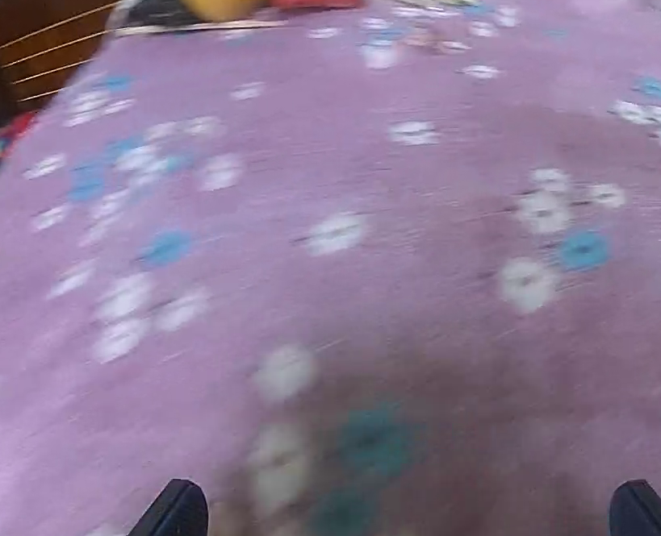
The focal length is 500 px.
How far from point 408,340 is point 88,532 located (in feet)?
0.442

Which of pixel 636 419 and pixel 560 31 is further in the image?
pixel 560 31

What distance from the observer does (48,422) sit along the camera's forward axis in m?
0.172

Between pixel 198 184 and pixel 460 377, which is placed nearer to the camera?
pixel 460 377

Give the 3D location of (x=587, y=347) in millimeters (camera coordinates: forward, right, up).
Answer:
(157, 90, -27)

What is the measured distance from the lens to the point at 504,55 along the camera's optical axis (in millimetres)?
312

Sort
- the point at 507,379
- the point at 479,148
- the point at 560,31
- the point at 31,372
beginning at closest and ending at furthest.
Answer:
the point at 507,379, the point at 31,372, the point at 479,148, the point at 560,31

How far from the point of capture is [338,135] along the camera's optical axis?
0.862 feet

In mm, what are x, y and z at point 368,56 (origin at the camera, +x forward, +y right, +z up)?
(330, 22, 152)

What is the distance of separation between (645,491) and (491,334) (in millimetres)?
89

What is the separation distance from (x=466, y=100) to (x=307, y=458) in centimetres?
21.9

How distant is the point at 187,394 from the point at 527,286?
0.133 meters

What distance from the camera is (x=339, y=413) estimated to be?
157mm

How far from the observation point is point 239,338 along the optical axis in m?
0.183

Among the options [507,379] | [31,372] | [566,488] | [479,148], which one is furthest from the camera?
[479,148]

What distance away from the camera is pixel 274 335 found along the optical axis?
0.595 ft

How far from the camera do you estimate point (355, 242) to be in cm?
20.7

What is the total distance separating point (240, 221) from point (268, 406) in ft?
0.315

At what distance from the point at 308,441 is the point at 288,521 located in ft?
0.089

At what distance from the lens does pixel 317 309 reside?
0.186m

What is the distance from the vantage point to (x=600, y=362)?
0.152 meters

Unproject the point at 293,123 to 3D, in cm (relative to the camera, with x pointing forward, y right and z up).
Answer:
(27.8, -2.3, 8.3)
